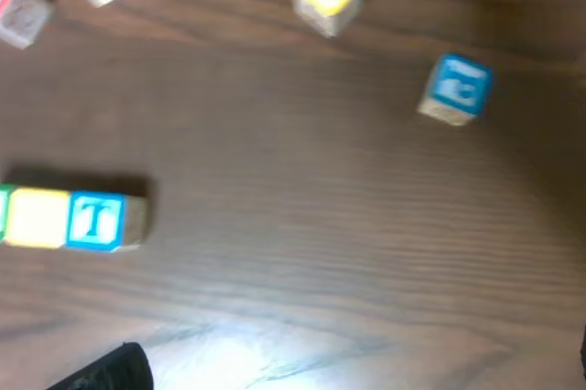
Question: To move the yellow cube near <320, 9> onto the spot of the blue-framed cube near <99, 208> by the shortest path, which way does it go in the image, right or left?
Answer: left

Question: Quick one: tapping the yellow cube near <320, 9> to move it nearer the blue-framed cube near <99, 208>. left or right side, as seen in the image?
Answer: right

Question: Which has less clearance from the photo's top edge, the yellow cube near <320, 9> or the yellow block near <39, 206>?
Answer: the yellow cube

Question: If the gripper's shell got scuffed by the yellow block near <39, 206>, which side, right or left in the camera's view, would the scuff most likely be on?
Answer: left

